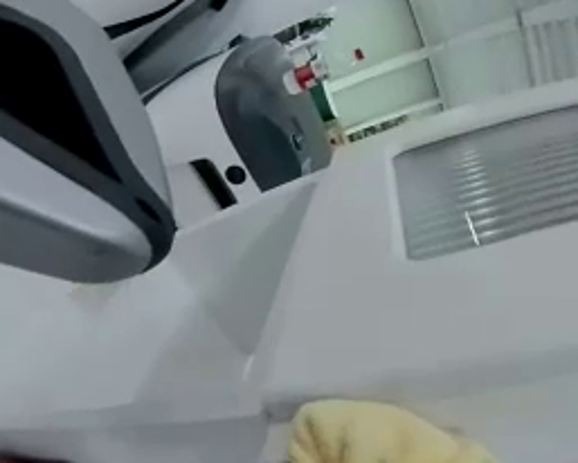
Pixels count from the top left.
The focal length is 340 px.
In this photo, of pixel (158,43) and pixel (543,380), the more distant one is pixel (158,43).
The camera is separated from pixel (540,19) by one hundred seventy centimetres.
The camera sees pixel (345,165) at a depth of thirty centimetres.
